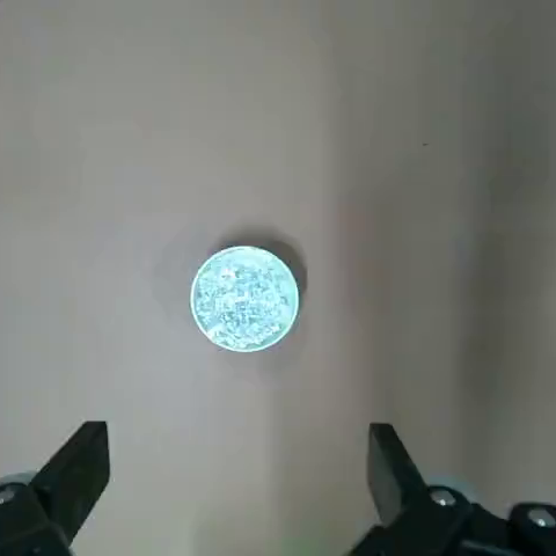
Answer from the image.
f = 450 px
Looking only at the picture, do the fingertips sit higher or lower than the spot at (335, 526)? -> higher
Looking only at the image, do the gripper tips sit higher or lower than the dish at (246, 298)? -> lower
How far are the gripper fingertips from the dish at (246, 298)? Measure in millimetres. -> 427
